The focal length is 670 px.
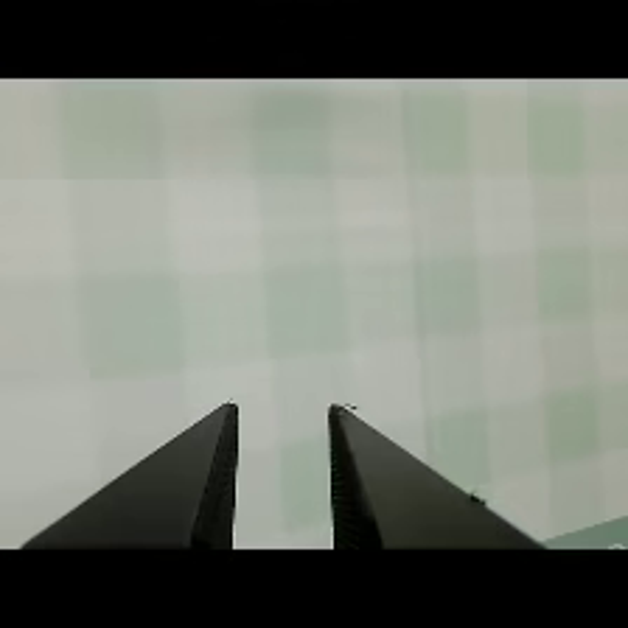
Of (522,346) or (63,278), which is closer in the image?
(63,278)

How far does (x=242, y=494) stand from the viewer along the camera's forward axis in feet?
0.958

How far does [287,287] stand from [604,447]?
21.5 centimetres

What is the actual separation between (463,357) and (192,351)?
0.462 feet

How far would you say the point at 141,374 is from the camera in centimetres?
27.3

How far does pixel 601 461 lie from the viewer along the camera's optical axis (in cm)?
38.1

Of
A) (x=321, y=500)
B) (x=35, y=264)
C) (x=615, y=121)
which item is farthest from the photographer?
(x=615, y=121)

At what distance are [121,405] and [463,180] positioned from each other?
0.198 metres

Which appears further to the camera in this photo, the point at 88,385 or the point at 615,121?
the point at 615,121

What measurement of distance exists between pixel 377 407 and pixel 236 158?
131 mm

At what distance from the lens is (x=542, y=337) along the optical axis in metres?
0.360

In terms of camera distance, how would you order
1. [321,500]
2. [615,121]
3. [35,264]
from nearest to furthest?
1. [35,264]
2. [321,500]
3. [615,121]

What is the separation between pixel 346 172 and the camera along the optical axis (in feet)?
1.016

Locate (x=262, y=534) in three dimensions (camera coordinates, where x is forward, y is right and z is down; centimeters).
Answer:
(29.6, -1.3, 9.2)

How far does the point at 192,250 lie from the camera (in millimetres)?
281

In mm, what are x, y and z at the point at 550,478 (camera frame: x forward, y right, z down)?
(365, 140, 83)

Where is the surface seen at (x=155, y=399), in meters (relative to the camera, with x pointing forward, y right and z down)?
(0.276, -0.056, 0.031)

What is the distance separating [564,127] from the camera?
1.191 feet

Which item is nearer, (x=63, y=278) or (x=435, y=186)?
(x=63, y=278)

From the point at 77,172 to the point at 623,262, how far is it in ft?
0.980

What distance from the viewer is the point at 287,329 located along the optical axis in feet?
0.981

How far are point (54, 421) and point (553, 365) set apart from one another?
256 mm

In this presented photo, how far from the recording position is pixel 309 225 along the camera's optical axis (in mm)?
303
